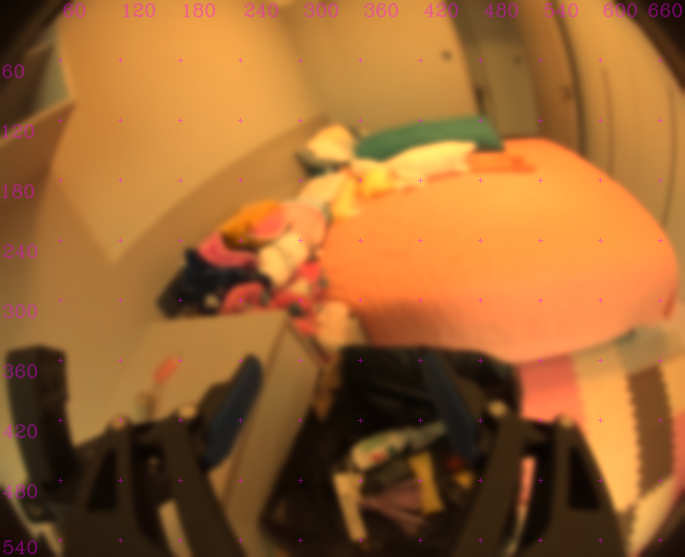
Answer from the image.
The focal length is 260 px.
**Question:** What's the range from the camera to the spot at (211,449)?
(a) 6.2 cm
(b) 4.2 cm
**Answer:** (a)

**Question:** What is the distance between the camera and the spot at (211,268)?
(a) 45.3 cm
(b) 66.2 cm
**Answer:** (b)

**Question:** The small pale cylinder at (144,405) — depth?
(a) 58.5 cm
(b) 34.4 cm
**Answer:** (b)

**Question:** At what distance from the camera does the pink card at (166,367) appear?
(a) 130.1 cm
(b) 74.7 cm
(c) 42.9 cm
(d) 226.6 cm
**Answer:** (c)

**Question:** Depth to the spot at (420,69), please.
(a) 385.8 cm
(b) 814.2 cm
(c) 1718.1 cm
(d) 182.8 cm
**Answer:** (d)

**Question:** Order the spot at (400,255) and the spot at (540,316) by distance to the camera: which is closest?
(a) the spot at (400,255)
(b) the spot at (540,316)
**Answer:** (b)

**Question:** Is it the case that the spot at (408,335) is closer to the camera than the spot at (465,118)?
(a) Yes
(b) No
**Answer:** (a)

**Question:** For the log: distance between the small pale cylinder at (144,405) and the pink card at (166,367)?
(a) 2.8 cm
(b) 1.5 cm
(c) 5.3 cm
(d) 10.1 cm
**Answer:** (d)

